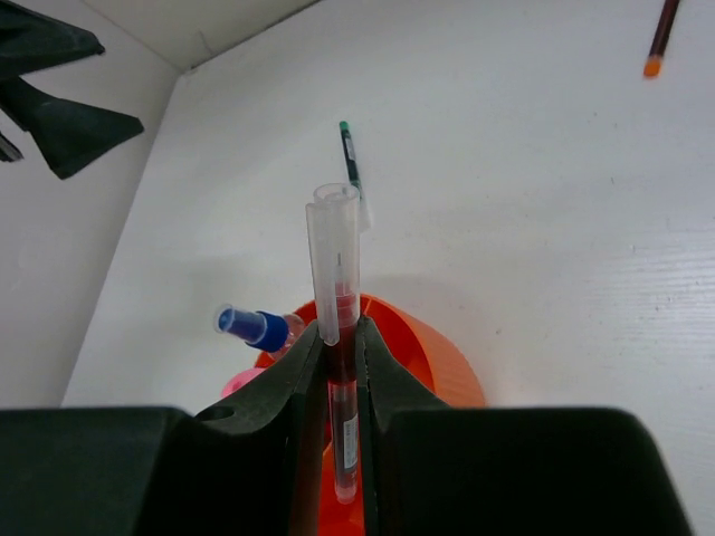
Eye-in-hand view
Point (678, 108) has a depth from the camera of 29.0 centimetres.
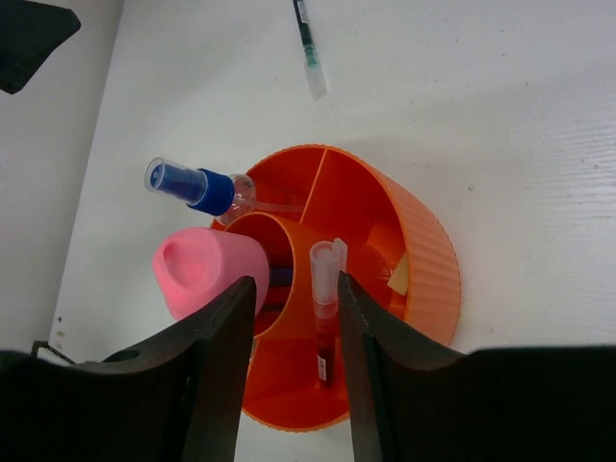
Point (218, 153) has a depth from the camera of 42.0 centimetres.
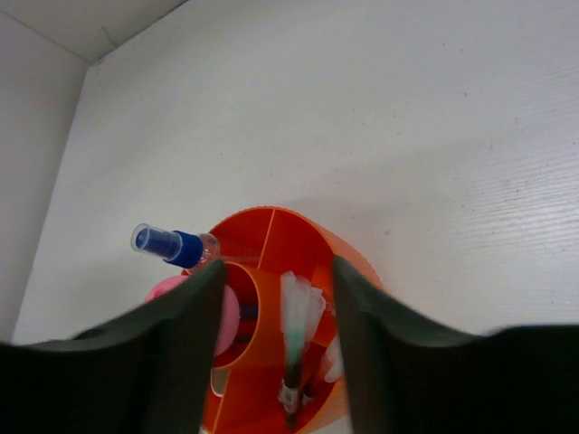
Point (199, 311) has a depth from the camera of 10.2 centimetres.
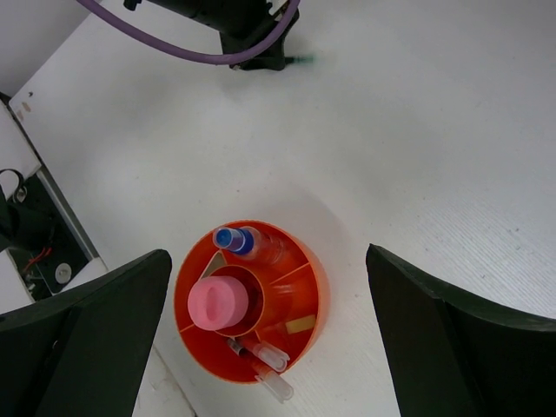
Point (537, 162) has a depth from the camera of 35.3 centimetres.
